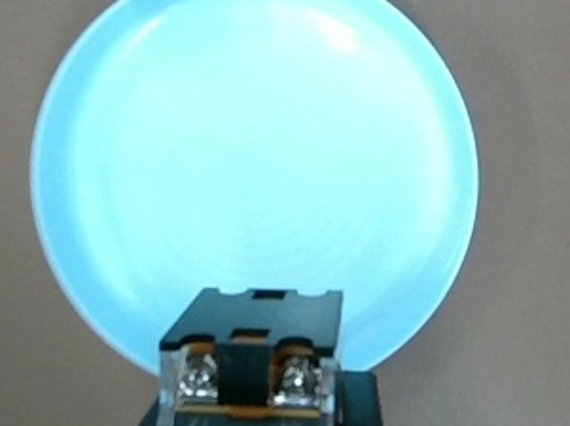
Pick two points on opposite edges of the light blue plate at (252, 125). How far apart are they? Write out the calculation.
Actual size ~ 18.6 cm
Opposite edges: (32, 167), (475, 159)
Size in pixels = sqrt((475 - 32)**2 + (167 - 159)**2) = 443 px
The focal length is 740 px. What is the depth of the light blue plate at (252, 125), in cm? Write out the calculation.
Distance from the camera = focal length * actual size / size in pixels = 740 * 18.6 / 443 = 31.1 cm
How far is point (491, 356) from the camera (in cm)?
33.3
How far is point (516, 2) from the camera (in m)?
0.31
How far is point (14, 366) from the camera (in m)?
0.34
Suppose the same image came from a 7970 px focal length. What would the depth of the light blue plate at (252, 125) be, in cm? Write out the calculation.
Distance from the camera = focal length * actual size / size in pixels = 7970 * 18.6 / 443 = 334.6 cm
